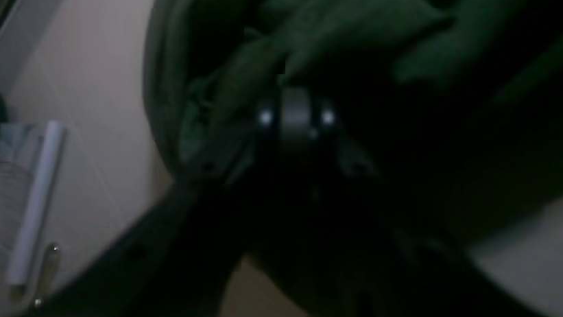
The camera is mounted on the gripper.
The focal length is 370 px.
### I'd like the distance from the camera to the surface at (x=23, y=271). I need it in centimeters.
29.3

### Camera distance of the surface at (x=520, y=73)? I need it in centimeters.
11.4

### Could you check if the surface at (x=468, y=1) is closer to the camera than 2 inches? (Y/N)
N

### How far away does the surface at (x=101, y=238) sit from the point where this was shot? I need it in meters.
0.258

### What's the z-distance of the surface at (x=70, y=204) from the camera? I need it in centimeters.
28.7

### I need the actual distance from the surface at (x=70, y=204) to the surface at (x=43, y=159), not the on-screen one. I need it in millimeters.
52

